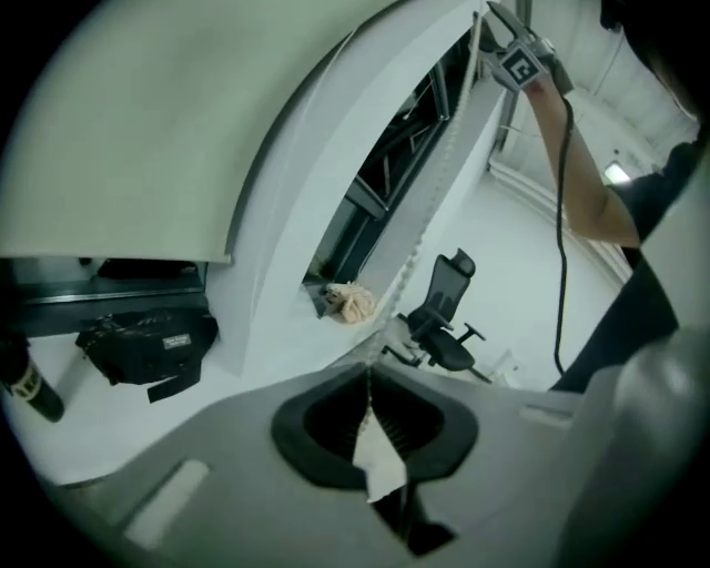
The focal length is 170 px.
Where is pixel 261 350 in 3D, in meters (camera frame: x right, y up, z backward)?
(-0.240, -0.168, -0.353)

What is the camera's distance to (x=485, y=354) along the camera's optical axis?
76.85 inches

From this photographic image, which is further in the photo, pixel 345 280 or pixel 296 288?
pixel 345 280

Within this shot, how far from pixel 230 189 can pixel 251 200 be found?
0.055m

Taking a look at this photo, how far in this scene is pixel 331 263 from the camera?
1.143 m

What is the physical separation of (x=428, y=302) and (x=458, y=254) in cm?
45.1

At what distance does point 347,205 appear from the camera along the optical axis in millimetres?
1059

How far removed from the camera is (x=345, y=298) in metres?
0.866

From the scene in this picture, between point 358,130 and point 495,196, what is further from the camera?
point 495,196

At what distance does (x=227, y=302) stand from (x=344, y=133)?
0.425 meters

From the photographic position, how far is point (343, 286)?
0.916m

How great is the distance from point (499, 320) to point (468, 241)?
45.66 inches

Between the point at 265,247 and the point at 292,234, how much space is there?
5.5 centimetres

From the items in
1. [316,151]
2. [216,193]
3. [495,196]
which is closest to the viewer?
[316,151]

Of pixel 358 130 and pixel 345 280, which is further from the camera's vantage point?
pixel 345 280

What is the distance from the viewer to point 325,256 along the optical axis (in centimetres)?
116.0

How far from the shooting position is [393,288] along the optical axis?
1036 mm

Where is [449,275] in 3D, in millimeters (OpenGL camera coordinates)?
(713, 43, -1236)

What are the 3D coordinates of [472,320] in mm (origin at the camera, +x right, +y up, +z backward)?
(1536, -537, -2017)

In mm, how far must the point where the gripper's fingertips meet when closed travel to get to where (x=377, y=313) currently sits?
993

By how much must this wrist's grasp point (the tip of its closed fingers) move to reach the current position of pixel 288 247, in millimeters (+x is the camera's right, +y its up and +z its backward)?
(-125, 108, -148)

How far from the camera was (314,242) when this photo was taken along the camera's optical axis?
293 millimetres

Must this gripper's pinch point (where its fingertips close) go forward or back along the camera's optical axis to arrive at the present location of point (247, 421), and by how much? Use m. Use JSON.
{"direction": "back", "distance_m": 0.064}

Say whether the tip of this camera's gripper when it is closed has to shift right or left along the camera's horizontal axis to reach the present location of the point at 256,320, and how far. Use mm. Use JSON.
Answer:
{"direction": "left", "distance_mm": 210}

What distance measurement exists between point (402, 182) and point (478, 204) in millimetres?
1698

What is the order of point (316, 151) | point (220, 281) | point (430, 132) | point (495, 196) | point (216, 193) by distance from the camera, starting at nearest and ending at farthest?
point (316, 151) → point (216, 193) → point (220, 281) → point (430, 132) → point (495, 196)

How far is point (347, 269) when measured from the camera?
3.597ft
